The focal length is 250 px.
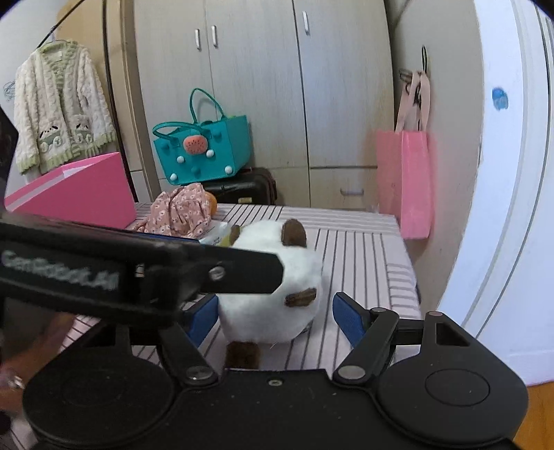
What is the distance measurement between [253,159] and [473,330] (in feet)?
3.173

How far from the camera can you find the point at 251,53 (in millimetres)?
792

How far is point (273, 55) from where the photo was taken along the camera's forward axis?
0.790 meters

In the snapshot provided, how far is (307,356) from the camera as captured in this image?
156 mm

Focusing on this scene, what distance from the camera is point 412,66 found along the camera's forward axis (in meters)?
0.580

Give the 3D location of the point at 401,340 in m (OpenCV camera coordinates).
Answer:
(0.048, 0.037, 0.084)

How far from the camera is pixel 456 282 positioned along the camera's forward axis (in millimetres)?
418

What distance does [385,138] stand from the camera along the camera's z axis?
2.292ft

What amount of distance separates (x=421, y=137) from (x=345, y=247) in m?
0.413

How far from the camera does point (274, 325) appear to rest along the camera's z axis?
5.65 inches

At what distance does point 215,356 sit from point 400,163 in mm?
585

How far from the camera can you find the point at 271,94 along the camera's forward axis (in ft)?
2.865

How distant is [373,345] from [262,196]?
2.748 feet

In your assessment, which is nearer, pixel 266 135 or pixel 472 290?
pixel 472 290

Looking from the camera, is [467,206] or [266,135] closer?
[467,206]

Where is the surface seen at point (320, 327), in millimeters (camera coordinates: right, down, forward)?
(33, 62, 176)

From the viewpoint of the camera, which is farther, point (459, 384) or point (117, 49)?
point (117, 49)
